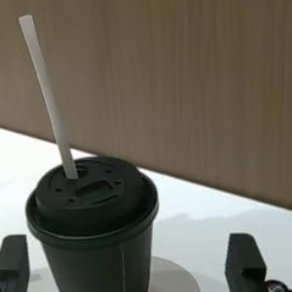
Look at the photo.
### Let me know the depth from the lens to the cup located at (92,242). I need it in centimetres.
28.9

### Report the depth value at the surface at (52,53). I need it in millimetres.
549

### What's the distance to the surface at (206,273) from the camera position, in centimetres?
39.4

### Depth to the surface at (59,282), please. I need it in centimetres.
33.2

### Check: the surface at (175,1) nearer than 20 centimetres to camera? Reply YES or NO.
NO

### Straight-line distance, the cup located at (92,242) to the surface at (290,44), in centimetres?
22.8

